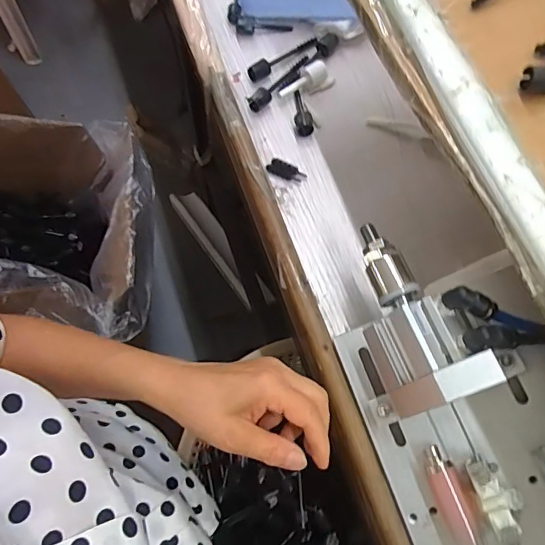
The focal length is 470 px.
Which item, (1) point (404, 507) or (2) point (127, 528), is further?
(1) point (404, 507)

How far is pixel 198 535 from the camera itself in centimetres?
36.1

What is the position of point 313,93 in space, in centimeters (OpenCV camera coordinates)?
(4.3, -18.4, 49.0)

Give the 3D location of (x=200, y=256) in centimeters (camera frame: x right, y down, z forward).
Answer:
(-18.4, -4.2, 120.4)

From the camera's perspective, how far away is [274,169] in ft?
1.49

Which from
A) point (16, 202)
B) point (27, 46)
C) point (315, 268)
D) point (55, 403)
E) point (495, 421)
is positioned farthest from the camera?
point (27, 46)

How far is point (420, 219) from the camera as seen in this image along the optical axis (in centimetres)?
44.4

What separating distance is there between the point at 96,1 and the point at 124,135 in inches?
41.94

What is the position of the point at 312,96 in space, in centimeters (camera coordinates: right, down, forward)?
(4.2, -18.2, 49.0)

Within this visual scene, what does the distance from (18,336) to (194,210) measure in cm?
87.6

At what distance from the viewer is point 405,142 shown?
468 millimetres

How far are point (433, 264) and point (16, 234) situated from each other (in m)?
0.83

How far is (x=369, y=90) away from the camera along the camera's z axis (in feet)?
1.58

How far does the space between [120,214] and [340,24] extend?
1.425 ft

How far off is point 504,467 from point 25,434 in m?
0.31

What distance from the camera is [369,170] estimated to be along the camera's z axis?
46.2 centimetres

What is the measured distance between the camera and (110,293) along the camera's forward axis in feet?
2.33

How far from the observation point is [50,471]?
263 mm

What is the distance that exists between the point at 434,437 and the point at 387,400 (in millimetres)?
42

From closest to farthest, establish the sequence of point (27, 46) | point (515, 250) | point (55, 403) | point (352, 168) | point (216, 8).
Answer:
point (515, 250), point (55, 403), point (352, 168), point (216, 8), point (27, 46)

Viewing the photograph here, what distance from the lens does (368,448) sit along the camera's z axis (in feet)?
1.17

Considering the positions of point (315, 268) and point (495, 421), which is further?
point (315, 268)

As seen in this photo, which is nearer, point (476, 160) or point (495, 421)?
point (476, 160)
